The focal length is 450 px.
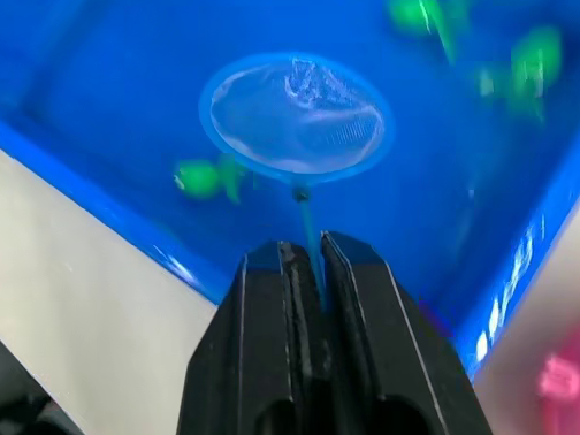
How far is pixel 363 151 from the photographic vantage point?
0.607 ft

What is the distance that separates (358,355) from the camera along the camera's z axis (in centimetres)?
6.2

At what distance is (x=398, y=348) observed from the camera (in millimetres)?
62

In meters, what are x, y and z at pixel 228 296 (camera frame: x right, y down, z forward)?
(-0.010, 0.013, 0.072)

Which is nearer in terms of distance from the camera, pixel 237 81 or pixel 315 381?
pixel 315 381

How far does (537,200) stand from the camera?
142mm

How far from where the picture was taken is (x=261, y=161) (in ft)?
0.588

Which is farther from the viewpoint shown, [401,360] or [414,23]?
[414,23]

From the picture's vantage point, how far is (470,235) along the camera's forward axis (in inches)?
7.41

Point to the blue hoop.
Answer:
(296, 120)

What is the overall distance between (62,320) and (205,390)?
24.4 centimetres

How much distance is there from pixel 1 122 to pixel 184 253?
107 mm

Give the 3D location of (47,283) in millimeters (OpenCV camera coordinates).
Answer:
(-150, 41, 271)

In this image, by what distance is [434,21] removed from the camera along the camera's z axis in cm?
20.1

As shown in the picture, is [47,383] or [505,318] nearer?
[505,318]

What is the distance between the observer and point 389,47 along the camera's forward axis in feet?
0.675

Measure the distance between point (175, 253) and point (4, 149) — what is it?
3.78 inches

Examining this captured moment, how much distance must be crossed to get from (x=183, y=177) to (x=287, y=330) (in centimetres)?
15.7
